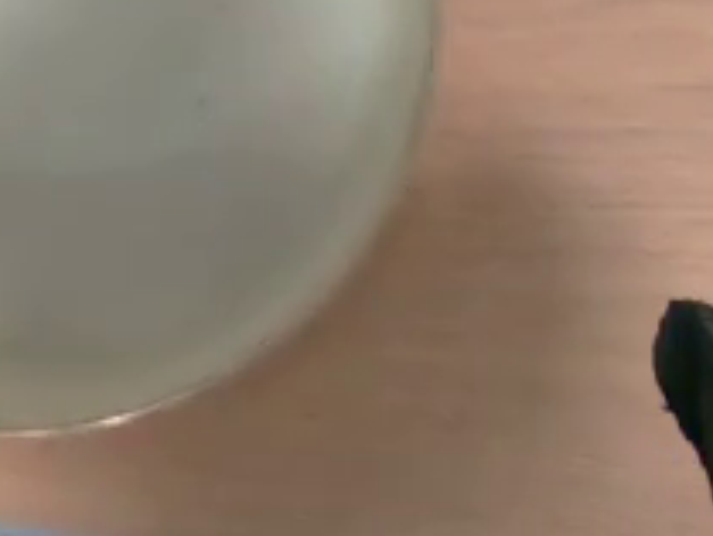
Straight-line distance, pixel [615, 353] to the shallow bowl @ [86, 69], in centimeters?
About 14 cm apart.

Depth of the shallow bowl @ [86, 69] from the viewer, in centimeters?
Depth: 27 cm.

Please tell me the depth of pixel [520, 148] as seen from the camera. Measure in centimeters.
Looks like 24 cm.

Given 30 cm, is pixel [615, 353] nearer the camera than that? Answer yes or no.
yes

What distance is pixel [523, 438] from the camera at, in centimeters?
Roughly 22 cm from the viewpoint.

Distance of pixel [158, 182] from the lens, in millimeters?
Around 253 mm.

